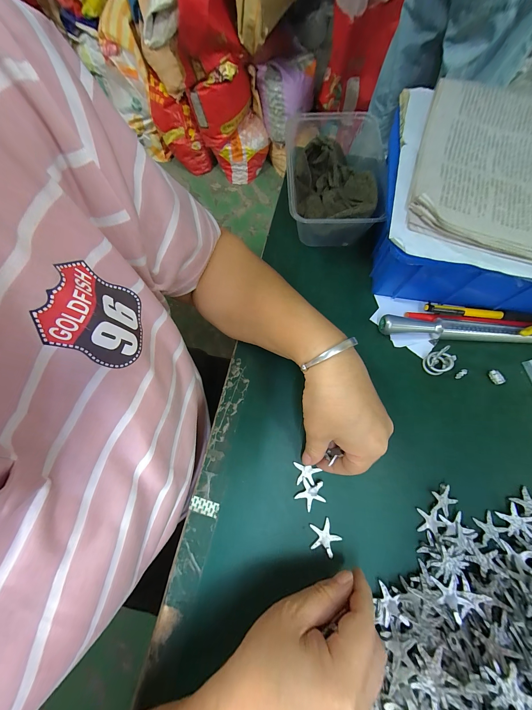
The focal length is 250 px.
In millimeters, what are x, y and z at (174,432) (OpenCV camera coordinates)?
(-83, 71, 228)

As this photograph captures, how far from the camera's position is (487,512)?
23.7cm

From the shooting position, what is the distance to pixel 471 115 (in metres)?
0.236

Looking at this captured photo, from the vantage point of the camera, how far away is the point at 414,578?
0.222 m

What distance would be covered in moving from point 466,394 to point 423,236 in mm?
175

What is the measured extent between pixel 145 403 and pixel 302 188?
11.91 inches

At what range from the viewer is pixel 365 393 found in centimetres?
19.2

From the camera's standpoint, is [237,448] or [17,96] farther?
[237,448]

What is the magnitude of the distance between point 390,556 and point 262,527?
119 millimetres

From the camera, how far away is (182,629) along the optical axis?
21.6cm

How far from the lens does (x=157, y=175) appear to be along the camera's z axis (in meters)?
0.181

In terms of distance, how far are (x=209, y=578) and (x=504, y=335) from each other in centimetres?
38.2

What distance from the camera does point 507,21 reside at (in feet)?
1.645

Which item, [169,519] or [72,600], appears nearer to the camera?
[72,600]

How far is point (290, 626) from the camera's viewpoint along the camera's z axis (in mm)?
169

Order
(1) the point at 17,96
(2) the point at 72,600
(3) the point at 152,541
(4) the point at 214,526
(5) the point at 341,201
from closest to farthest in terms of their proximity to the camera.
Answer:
(1) the point at 17,96 → (2) the point at 72,600 → (3) the point at 152,541 → (4) the point at 214,526 → (5) the point at 341,201

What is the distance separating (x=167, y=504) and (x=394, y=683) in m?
0.223

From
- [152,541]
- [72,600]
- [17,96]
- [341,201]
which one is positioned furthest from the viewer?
[341,201]

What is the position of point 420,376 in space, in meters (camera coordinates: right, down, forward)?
(0.171, 0.024, 0.278)

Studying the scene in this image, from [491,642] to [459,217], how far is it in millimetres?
332

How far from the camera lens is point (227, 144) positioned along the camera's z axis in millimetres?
1350

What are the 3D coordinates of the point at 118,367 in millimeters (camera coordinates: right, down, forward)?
(-100, 9, 170)
